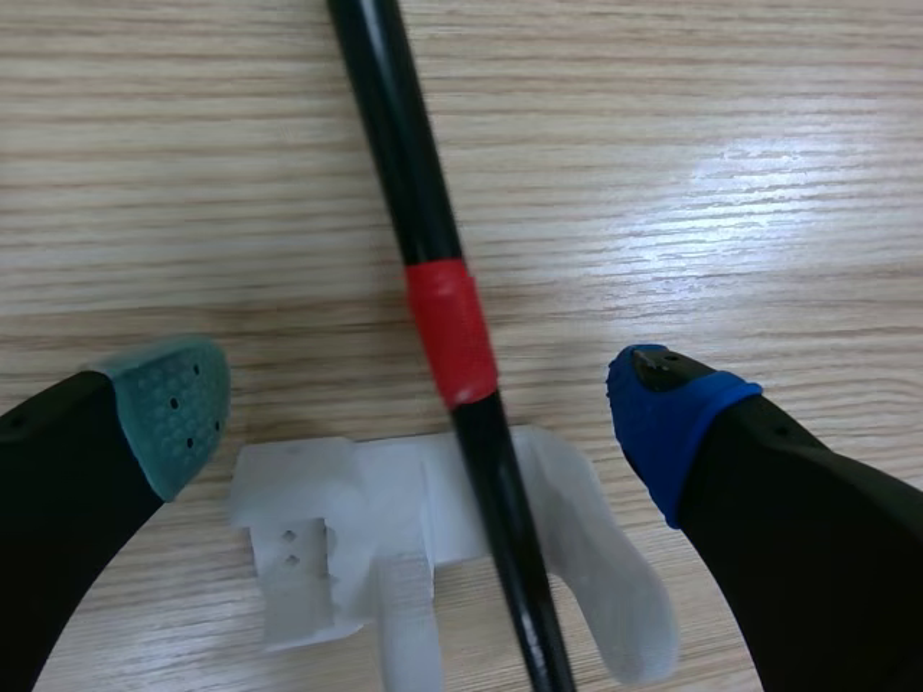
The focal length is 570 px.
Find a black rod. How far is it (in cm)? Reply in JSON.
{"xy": [387, 130], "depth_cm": 9.6}
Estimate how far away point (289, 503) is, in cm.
12.5
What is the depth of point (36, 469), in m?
0.077
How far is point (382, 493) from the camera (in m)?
0.132
